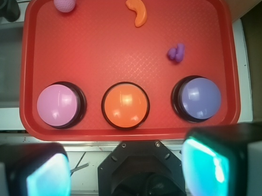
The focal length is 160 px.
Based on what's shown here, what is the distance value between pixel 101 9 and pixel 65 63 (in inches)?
5.09

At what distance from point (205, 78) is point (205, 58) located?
0.06m

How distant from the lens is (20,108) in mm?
273

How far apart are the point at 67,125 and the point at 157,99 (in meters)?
0.17

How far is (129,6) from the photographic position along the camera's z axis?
299 millimetres

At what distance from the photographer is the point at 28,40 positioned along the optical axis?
0.939ft

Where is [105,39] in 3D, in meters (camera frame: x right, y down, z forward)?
(-0.048, -0.112, 0.298)

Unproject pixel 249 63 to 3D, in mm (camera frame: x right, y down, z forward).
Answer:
(245, -71, 310)

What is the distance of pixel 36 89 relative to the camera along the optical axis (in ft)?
0.95

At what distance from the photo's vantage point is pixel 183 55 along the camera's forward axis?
0.27 metres

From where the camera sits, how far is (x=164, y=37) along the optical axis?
302mm

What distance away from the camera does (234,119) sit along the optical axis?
28.7 centimetres

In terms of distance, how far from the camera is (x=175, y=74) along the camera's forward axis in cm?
29.7

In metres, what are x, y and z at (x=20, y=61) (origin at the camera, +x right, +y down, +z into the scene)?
(-0.219, -0.072, 0.293)

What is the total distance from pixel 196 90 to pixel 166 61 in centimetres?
8.0

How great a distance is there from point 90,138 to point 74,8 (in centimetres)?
25.6

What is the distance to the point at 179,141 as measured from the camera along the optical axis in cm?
28.8

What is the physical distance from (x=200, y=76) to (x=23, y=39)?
34.4 centimetres
